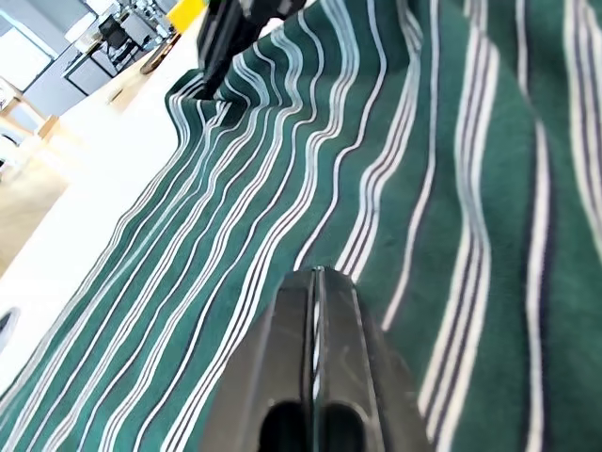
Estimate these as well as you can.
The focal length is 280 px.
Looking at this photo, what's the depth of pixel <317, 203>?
119 mm

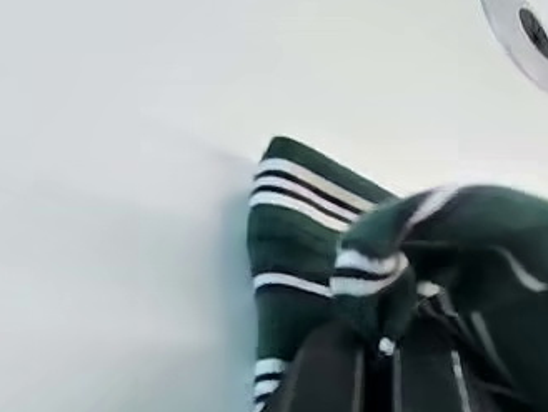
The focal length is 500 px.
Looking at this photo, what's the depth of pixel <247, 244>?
108 mm

